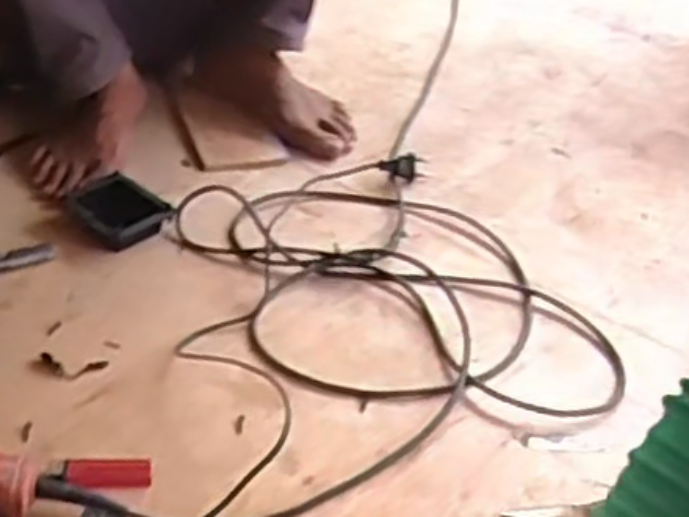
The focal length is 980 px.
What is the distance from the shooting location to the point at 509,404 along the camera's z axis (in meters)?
0.855

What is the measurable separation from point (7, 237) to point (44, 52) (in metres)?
0.217

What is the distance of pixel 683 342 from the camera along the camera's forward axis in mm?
970

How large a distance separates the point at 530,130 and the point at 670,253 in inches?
10.17

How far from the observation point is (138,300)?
92.2 centimetres

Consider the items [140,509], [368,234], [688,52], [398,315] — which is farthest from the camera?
[688,52]

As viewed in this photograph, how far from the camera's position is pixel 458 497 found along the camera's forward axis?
771mm

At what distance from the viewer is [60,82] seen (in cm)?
108.3

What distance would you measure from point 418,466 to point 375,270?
10.18 inches

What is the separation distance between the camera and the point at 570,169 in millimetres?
1201

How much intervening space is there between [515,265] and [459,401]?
0.235 m

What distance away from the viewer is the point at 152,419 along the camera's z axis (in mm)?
783

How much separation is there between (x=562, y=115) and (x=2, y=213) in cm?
70.8

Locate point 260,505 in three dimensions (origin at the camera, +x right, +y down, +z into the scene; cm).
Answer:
(-6.3, 18.6, 73.3)

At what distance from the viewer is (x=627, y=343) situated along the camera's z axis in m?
0.971

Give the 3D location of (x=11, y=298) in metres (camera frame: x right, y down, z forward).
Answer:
(-0.310, 0.037, 0.883)

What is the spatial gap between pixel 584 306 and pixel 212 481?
0.442 m

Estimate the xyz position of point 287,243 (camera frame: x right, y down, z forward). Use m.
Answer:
(-0.060, -0.015, 1.021)

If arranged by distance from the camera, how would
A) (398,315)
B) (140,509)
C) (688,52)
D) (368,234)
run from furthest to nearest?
(688,52) > (368,234) > (398,315) > (140,509)

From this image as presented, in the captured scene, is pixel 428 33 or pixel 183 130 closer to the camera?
pixel 183 130

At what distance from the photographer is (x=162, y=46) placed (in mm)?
1217

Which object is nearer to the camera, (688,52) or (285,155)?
(285,155)
